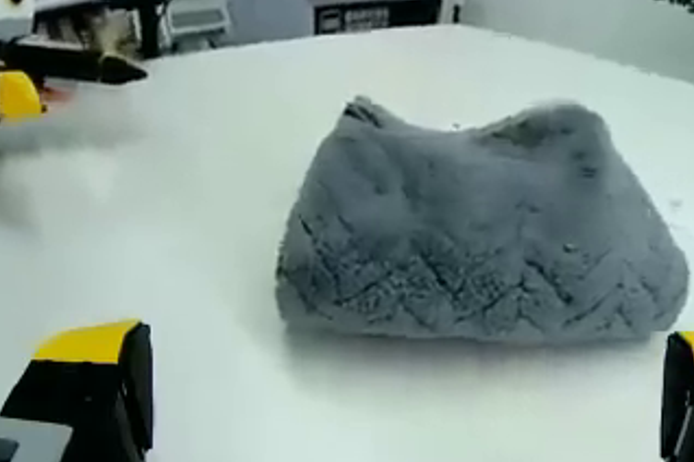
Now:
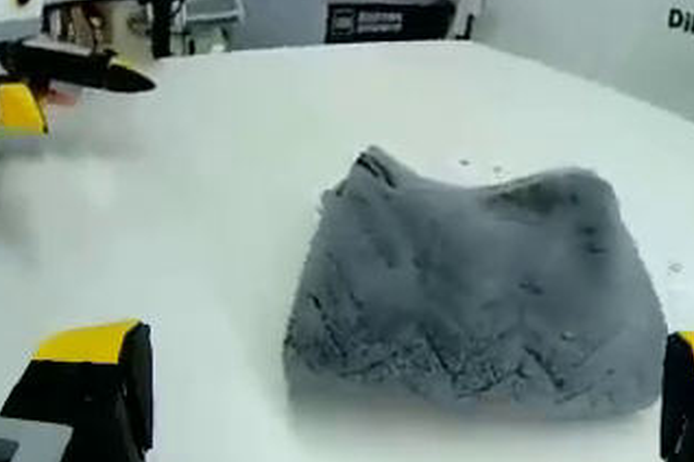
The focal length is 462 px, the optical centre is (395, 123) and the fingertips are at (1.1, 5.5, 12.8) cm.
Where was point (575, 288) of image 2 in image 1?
[573, 208]
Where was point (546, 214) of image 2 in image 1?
[538, 146]
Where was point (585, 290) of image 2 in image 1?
[584, 209]
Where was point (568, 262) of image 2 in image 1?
[564, 186]
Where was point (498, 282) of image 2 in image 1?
[493, 207]
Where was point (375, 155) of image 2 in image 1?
[362, 104]
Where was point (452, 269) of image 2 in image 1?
[444, 197]
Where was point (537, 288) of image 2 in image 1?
[534, 207]
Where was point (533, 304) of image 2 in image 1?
[531, 221]
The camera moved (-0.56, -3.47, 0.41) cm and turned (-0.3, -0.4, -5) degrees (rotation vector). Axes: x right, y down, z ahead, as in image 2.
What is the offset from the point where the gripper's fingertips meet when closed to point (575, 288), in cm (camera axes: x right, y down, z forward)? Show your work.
Match in image 1: (573, 208)
Lens distortion: too large to triangulate
Estimated depth ≈ 20.0 cm
Right of the camera ≈ 8.6 cm
Down from the camera ≈ 8.0 cm
From the fingertips = (right, down, depth) - fingertips = (8.6, 8.0, 20.0) - (1.1, 5.5, 12.8) = (7.5, 2.5, 7.2) cm
Would closing now pinch that exact spot? no
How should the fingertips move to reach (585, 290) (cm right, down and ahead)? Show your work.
Match in image 1: (584, 209)
Lens distortion: too large to triangulate
Estimated depth ≈ 19.8 cm
Right of the camera ≈ 9.1 cm
Down from the camera ≈ 8.1 cm
From the fingertips = (right, down, depth) - fingertips = (9.1, 8.1, 19.8) - (1.1, 5.5, 12.8) = (8.0, 2.6, 7.0) cm
Would closing now pinch that exact spot? no
